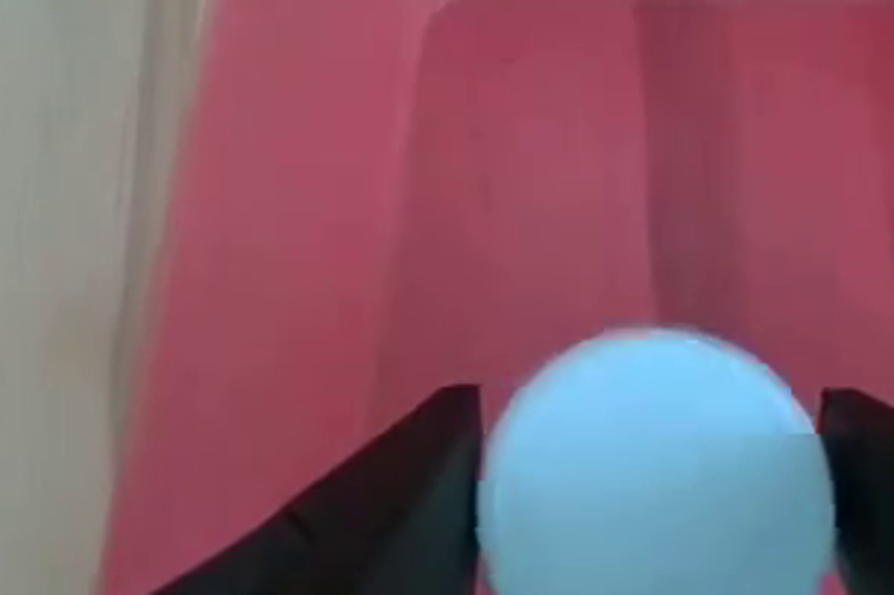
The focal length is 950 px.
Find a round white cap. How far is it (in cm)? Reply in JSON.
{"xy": [502, 505], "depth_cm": 9.5}
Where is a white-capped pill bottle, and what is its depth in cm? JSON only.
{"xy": [652, 505], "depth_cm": 9.5}
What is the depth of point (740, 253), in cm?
17.7
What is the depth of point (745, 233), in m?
0.178
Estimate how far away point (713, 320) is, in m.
0.173
